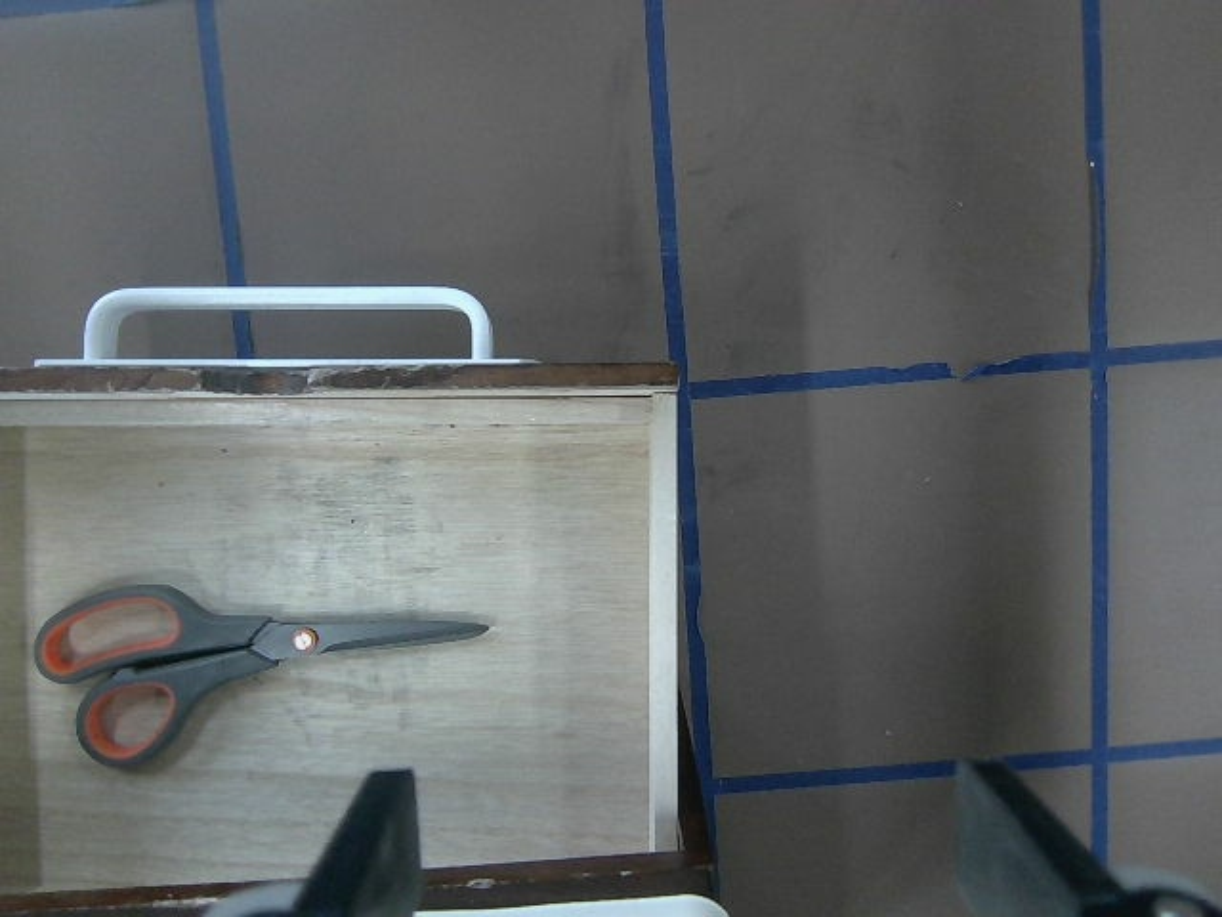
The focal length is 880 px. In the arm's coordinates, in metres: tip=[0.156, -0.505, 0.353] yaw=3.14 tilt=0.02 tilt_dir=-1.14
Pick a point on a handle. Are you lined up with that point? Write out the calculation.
Handle: at (128, 625)
Going straight down, the gripper lands at: (650, 562)
Error right in the image ≈ -0.231 m
Error up in the image ≈ -0.027 m
Image right, in the arm's axes = (cos(yaw), sin(yaw)) = (cos(3.14), sin(3.14)) = (-1.000, 0.002)
Image up, in the arm's axes = (-sin(yaw), cos(yaw)) = (-0.002, -1.000)
Move = error right × image right + error up × image up = -0.231 × (-1.000, 0.002) + (-0.027) × (-0.002, -1.000) = (0.231, 0.027) m
Goal = tip + move = (0.156, -0.505) + (0.231, 0.027) = (0.387, -0.478) m
Length of the move = √(0.231² + 0.027²) = 0.233 m
Lined up (within 0.02 m)? 0.233 ≥ 0.02, so no
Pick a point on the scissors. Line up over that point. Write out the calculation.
Scissors: at (167, 650)
Going straight down, the gripper lands at: (650, 562)
Error right in the image ≈ -0.212 m
Error up in the image ≈ -0.037 m
Image right, in the arm's axes = (cos(yaw), sin(yaw)) = (cos(3.14), sin(3.14)) = (-1.000, 0.002)
Image up, in the arm's axes = (-sin(yaw), cos(yaw)) = (-0.002, -1.000)
Move = error right × image right + error up × image up = -0.212 × (-1.000, 0.002) + (-0.037) × (-0.002, -1.000) = (0.212, 0.037) m
Goal = tip + move = (0.156, -0.505) + (0.212, 0.037) = (0.368, -0.468) m
Length of the move = √(0.212² + 0.037²) = 0.215 m
Already lined up (within 0.02 m)? 0.215 ≥ 0.02, so no
